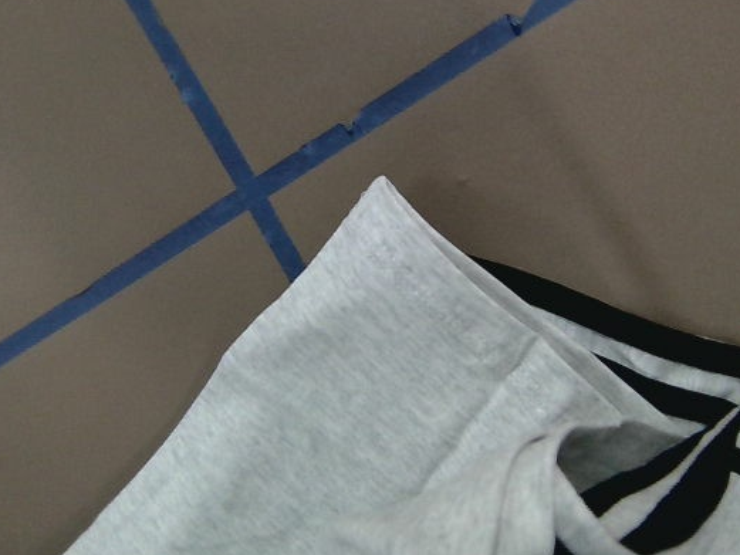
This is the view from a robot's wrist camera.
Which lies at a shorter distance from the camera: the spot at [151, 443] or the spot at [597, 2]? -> spot at [597, 2]
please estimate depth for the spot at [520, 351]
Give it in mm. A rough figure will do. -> 235
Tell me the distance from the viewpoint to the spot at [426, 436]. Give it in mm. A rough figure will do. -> 249
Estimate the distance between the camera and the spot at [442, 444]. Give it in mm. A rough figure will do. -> 249
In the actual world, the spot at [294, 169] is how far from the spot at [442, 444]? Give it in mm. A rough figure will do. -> 123
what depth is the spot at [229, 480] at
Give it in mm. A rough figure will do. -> 275
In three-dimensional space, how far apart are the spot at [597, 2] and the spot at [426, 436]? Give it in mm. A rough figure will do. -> 173
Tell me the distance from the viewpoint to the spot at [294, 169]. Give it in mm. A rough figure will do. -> 268
